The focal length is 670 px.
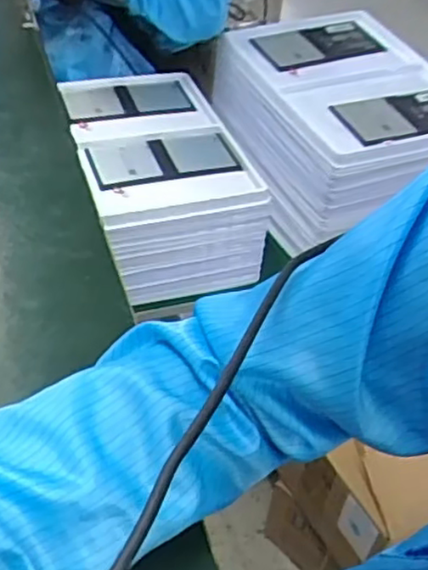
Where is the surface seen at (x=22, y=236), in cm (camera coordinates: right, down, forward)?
(-15.6, -4.0, 54.4)

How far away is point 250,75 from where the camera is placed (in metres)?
0.887

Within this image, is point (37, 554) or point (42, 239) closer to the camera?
point (37, 554)

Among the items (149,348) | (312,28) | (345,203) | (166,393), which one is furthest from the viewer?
(312,28)

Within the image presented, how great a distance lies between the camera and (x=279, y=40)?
954 mm

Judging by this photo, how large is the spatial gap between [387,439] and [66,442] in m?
0.166

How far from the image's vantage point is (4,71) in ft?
2.487

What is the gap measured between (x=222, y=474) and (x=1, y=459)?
115mm

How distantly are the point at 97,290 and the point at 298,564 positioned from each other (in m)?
0.753

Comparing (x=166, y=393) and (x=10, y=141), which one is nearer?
(x=166, y=393)

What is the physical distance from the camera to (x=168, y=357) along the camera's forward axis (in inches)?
14.56

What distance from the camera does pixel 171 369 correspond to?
1.189 feet

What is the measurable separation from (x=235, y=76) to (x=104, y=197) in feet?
0.900

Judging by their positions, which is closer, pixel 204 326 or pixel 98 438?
pixel 98 438

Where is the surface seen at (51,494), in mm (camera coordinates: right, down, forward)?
(-76, 98, 309)

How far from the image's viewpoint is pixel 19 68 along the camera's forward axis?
2.548ft

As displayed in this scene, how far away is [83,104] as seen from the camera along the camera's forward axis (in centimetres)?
95.9

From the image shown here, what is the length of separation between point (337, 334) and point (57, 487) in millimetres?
151

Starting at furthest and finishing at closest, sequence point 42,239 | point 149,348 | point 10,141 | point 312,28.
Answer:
point 312,28
point 10,141
point 42,239
point 149,348

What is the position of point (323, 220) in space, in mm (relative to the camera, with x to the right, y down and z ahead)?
(134, -78, 830)

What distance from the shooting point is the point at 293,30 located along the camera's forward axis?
0.966 m

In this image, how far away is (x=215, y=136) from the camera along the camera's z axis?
2.838ft

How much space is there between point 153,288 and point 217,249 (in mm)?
90
